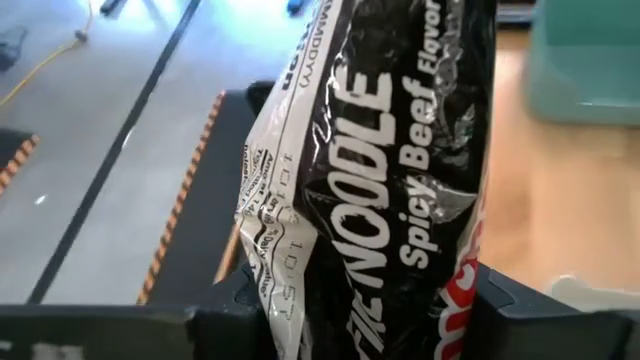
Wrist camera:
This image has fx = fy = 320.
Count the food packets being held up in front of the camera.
There is one food packet.

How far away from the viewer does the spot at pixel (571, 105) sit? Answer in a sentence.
The camera is 0.339 metres from the spot at pixel (571, 105).

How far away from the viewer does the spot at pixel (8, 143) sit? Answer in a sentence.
The depth is 1.773 metres.

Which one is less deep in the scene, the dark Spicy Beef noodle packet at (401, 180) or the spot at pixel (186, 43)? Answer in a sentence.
The dark Spicy Beef noodle packet at (401, 180) is closer.

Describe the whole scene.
A shiny black packet of spicy beef flavor noodles, with a pale printed strip and some red, is held up close to the camera between dark gripper parts. Behind it on the left is a glossy grey floor with a dark line and dark mats with striped edges. On the right is a light wood-coloured surface with part of a teal container on it.

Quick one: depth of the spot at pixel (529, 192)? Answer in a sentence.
The depth is 0.351 metres.

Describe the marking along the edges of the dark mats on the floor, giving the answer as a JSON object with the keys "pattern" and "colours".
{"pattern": "diagonal stripes", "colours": ["orange", "black"]}

